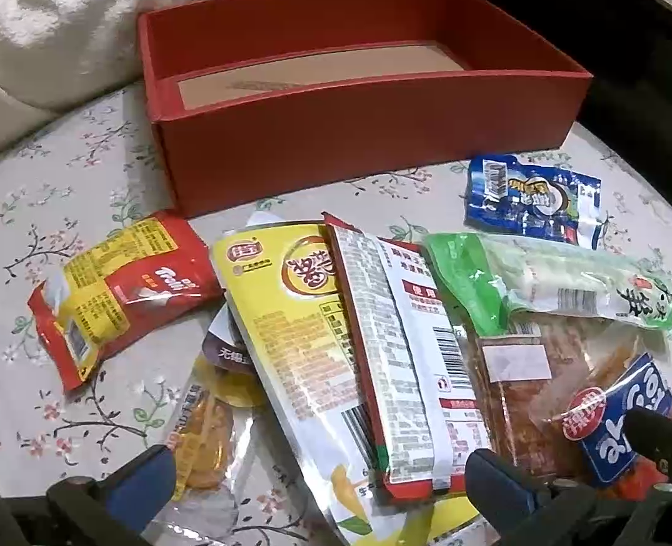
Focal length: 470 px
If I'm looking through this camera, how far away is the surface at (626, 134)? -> About 0.337 m
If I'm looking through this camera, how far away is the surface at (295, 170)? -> About 0.262 m
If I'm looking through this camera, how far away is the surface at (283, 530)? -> About 0.169 m
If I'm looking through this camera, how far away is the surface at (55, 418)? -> About 0.185 m
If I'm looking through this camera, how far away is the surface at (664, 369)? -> About 0.229 m
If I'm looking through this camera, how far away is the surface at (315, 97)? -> About 0.227 m
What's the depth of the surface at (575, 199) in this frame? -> About 0.274 m
